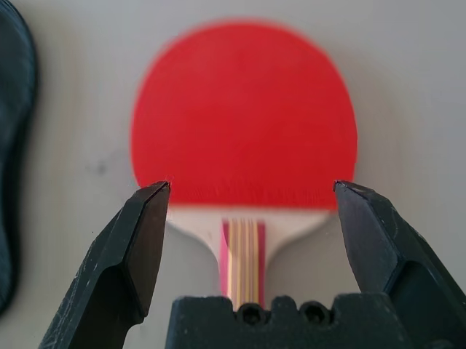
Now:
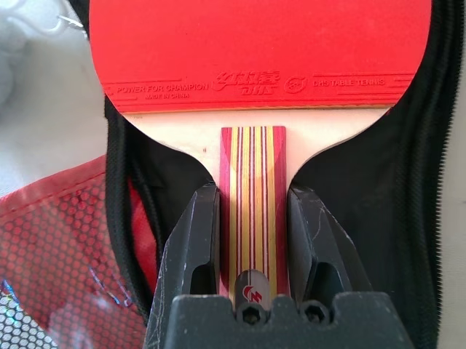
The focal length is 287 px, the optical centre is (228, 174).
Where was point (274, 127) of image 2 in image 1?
moved
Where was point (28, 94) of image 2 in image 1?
out of view
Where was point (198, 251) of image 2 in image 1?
on the gripper
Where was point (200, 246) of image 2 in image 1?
on the gripper
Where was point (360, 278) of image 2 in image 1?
on the gripper
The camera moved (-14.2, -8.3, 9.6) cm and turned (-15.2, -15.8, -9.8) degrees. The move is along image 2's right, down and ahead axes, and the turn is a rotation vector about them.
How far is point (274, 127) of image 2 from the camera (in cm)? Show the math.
In image 1: it moved, so can't triangulate
Depth ≈ 10.8 cm
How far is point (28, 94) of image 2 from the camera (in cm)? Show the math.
In image 1: out of view, so can't triangulate
Depth ≈ 17.7 cm
